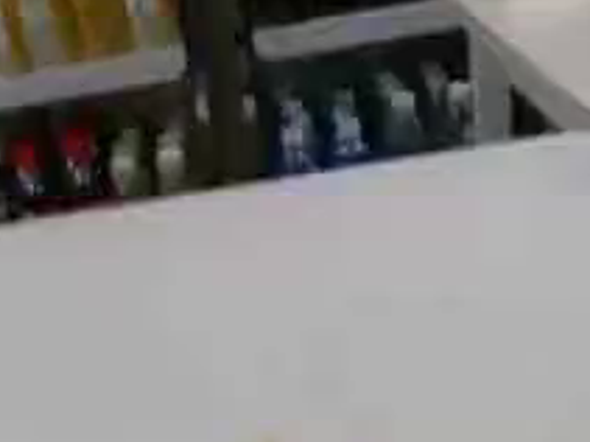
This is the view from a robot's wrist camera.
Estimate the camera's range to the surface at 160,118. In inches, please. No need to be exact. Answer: 59
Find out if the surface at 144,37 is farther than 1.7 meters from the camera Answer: nope
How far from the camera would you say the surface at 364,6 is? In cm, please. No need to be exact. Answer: 130
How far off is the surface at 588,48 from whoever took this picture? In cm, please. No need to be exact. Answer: 79
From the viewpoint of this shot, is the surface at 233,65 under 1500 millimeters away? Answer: yep
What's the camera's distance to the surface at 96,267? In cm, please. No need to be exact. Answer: 52
